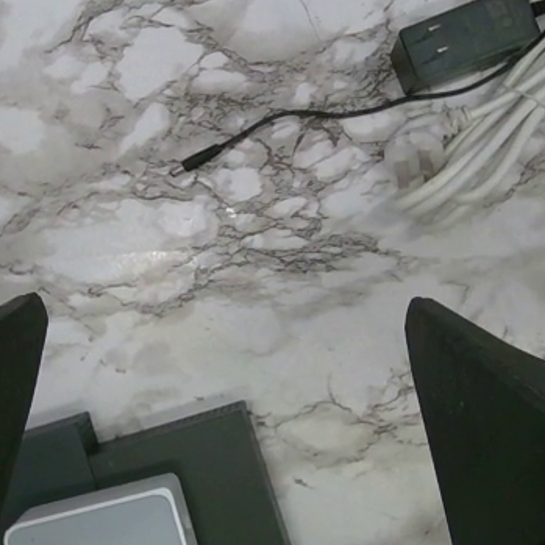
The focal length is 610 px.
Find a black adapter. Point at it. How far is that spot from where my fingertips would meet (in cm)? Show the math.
Where the fingertips would meet: pixel (224, 311), depth: about 14.9 cm
Black adapter: pixel (473, 38), depth: about 34.1 cm
Ahead = object depth - fingertip depth = 34.1 - 14.9 = 19.2 cm
Right of the fingertips: about 13.1 cm
Down from the fingertips: about -12.8 cm
Total distance = sqrt(ahead^2 + right^2 + down^2) = sqrt(19.2^2 + 13.1^2 + (-12.8)^2) = 26.5 cm
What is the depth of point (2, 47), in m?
0.40
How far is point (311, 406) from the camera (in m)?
0.39
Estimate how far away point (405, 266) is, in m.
0.39
